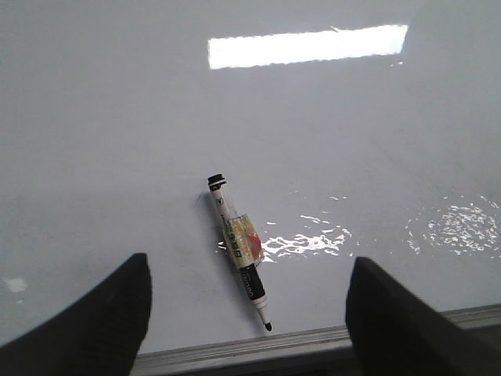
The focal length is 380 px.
the black marker ahead of fingertips along the approach axis	187 mm.
the black marker horizontal side vs hand	Left.
